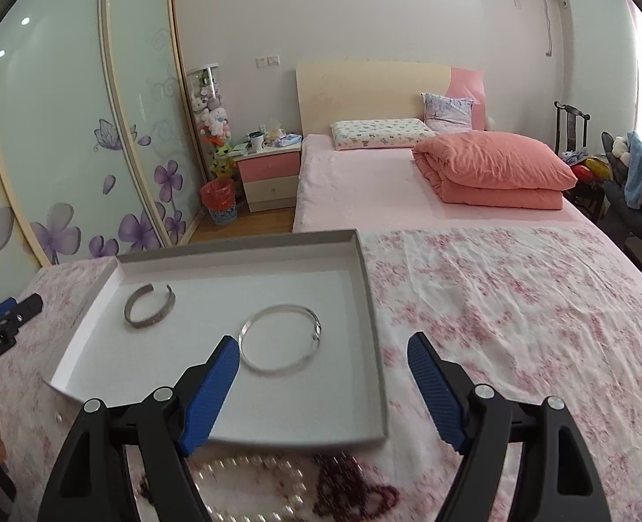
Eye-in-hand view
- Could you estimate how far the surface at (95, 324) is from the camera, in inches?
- around 9.7 in
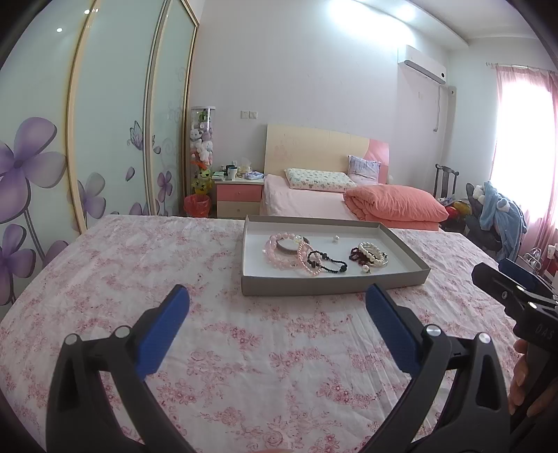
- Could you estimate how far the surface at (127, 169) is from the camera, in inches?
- around 42.3 in
